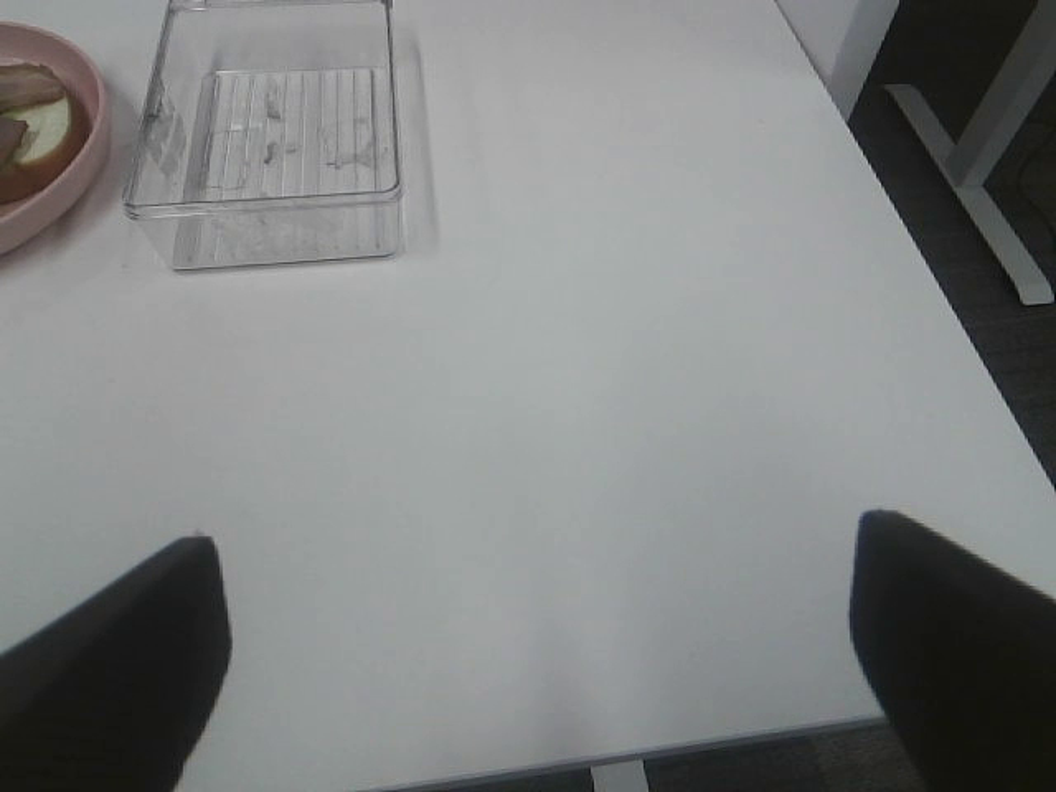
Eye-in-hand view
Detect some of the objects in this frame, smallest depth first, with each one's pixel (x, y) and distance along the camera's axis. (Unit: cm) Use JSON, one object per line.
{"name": "pink bowl", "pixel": [20, 221], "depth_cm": 41.7}
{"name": "clear plastic basket", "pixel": [268, 134], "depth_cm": 50.1}

